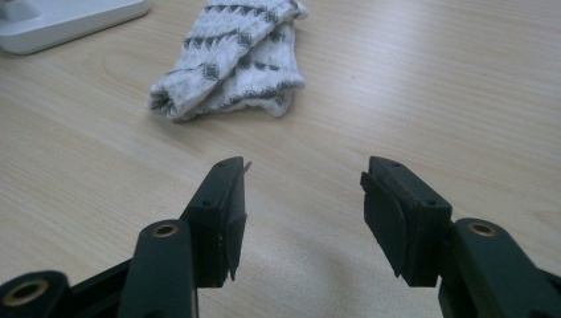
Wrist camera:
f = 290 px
Q: Compute the norm of the vector from pixel (164,229) to pixel (492,213). Report lengths in cm.
A: 15.6
Q: Length of the straight line joining pixel (398,212) and the folded patterned cloth near (228,56)? Report lengths in cm.
A: 13.7
Q: In the actual world, pixel (135,229) is how far from pixel (474,142)? Report lengths in cm.
A: 19.6
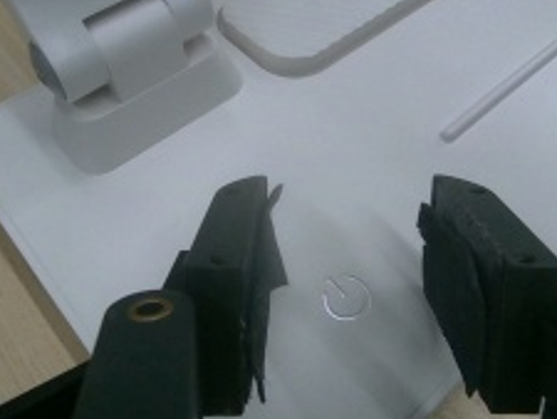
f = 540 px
Q: Compute the norm of the vector from pixel (75,179) to the round power button near (345,296). Report lengths in cm.
A: 6.7
Q: Length of the straight line joining pixel (184,97) and pixel (328,330)? Report lengths in cm.
A: 6.4
Q: In the actual world, pixel (253,149) is how far from pixel (325,100)? Report lengths in cm.
A: 2.4
